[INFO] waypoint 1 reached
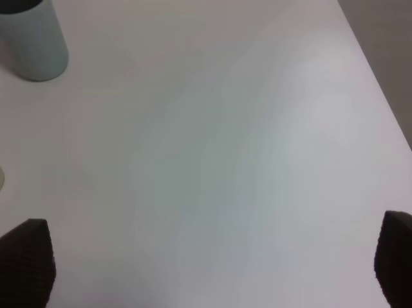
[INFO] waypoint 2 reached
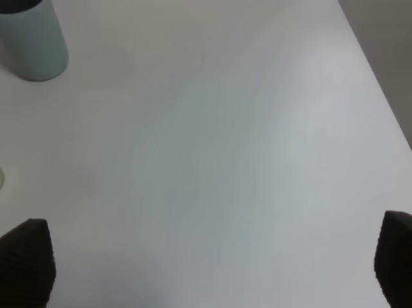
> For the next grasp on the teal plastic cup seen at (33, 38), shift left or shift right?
left
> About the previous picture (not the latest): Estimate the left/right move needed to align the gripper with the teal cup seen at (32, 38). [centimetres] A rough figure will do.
left by 18 cm
